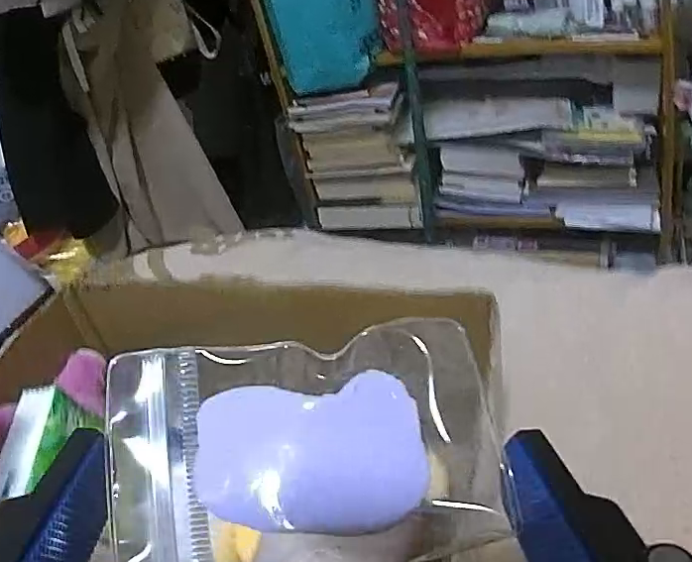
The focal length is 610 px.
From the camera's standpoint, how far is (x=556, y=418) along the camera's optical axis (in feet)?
1.082

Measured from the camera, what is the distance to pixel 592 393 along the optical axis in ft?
1.111

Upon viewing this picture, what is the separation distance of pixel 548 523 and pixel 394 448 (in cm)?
3.1

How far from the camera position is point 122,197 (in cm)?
111.4

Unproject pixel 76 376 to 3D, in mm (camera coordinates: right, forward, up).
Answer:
(-148, 312, -53)

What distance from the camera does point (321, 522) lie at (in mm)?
103

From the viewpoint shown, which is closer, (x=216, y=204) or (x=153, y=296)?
(x=153, y=296)

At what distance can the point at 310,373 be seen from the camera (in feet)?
0.397

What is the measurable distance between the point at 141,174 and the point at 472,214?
625 millimetres

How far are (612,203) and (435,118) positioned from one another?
1.143ft

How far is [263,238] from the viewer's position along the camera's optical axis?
1.911ft

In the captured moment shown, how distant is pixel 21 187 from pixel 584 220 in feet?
3.326

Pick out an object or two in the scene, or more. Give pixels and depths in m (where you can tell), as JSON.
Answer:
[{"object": "green pack", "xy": [44, 427], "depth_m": 0.219}, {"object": "pink plush", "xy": [78, 378]}, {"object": "box", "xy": [272, 303], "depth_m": 0.294}]

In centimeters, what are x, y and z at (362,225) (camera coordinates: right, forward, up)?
(3.2, 116.9, 10.6)

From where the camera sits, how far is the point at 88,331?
34.2 cm

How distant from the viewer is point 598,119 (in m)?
0.964

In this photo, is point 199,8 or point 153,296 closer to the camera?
point 153,296

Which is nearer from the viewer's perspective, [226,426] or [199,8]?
[226,426]
